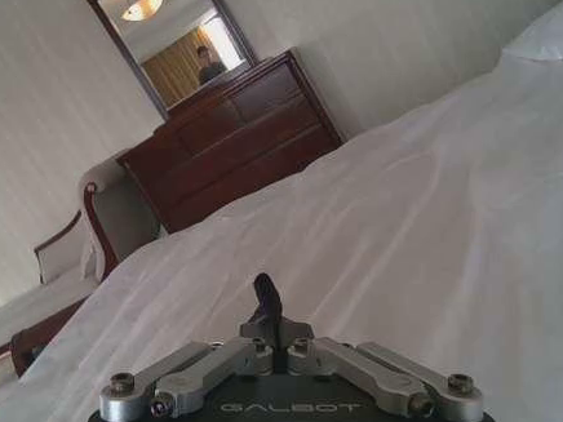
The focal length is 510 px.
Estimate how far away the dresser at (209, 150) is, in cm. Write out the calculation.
Physical span: about 114.8 cm
Edge pixels: (138, 186), (317, 97)
Apparent span = sqrt((317 - 138)^2 + (186 - 97)^2) = 200 px
Distance from the camera = focal length * physical span / apparent span = 510 * 114.8 / 200 = 292.7 cm
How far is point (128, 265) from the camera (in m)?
1.305
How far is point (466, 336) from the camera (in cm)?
39.6
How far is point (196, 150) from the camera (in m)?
2.847
